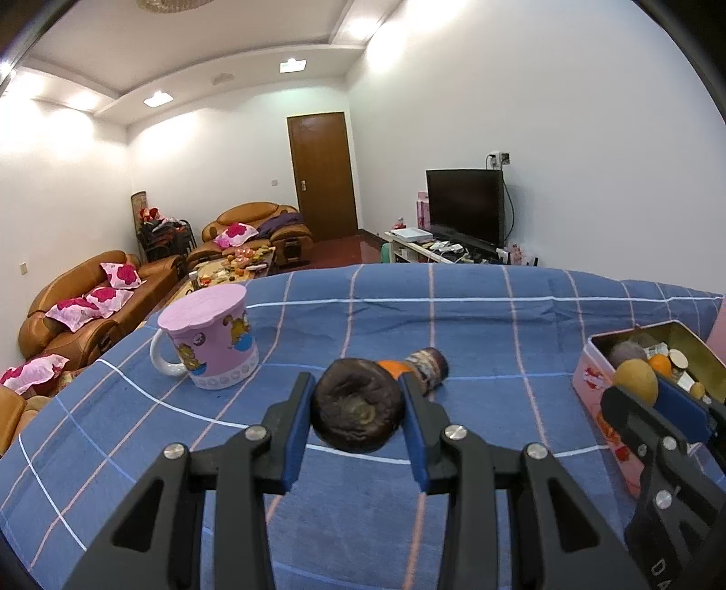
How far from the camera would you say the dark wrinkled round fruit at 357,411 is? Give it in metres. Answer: 0.10 meters.
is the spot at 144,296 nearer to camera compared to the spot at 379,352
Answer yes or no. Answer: No.
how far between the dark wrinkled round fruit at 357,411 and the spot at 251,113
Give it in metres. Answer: 4.57 meters.
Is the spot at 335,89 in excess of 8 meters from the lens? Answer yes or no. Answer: No.
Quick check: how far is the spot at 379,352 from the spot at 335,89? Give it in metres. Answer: 4.69 meters.
